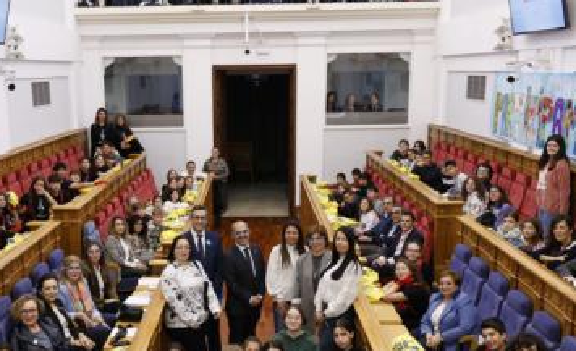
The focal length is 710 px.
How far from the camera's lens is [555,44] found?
9.04m

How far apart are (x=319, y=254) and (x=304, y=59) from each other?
8821 millimetres

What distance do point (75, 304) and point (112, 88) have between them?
9.55 metres

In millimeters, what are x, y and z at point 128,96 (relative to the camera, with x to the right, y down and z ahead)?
(-3379, -1660, 15108)

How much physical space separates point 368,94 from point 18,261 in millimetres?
10158

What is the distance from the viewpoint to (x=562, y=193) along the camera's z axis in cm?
825

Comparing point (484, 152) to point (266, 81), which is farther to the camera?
point (266, 81)

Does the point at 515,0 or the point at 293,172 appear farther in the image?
the point at 293,172

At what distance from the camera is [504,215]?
8.68 meters

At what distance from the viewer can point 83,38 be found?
1438 centimetres

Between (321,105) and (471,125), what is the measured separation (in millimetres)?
3478

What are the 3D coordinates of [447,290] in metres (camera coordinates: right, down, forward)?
(1.33, 0.96, 5.88)

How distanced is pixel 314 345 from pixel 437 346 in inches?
43.1

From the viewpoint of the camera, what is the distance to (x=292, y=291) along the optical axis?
6.28m

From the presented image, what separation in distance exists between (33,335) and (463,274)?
3.88 meters

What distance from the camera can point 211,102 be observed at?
1471 centimetres

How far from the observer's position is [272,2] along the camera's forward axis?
562 inches

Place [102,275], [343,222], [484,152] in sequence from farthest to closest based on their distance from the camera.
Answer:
[484,152], [343,222], [102,275]

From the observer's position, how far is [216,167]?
1313cm

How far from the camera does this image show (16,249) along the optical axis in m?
6.20

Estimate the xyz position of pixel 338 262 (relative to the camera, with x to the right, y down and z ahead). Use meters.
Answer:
(0.43, 0.74, 5.95)

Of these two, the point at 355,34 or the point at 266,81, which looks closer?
the point at 355,34

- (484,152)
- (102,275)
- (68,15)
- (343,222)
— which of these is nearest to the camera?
(102,275)
